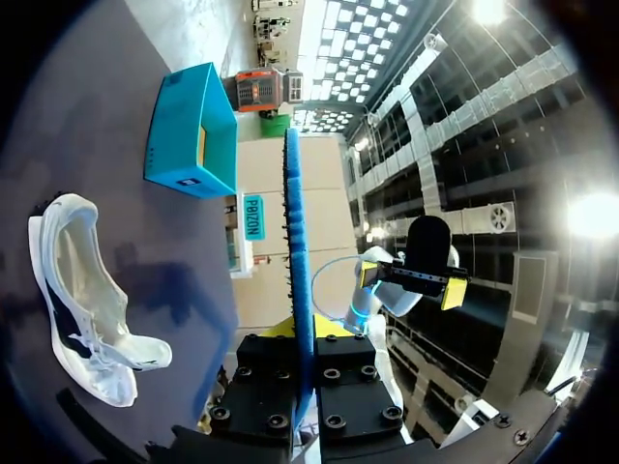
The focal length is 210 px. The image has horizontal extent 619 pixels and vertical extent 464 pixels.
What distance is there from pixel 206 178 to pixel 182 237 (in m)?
0.208

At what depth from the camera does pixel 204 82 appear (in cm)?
32.2

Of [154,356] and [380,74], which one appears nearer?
[154,356]

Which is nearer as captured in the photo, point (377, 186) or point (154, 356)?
point (154, 356)

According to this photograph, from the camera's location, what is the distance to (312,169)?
2.567 meters

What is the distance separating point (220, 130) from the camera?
679 millimetres

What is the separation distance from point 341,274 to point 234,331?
62.81 inches

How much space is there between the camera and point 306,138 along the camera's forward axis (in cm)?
260.7

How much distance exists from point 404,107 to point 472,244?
15.225ft

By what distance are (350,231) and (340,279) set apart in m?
0.597

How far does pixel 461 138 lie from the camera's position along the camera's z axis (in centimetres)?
366.9

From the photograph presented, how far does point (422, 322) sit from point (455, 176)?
14.060ft

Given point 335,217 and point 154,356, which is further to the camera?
point 335,217

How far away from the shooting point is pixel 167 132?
0.323 meters

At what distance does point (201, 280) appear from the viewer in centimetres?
62.9

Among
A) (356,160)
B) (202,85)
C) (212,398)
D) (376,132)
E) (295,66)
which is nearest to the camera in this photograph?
(202,85)

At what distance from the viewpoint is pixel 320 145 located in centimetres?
262.3

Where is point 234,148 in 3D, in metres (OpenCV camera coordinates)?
(-0.276, -0.336, 0.689)

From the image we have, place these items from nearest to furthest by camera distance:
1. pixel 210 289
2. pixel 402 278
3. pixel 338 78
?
pixel 402 278, pixel 210 289, pixel 338 78

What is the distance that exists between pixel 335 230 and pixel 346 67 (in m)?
6.476

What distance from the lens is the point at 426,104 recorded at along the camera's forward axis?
14.170 ft

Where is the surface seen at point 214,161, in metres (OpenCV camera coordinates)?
(-0.354, -0.285, 0.683)

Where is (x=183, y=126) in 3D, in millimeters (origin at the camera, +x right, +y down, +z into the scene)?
(-261, -233, 325)
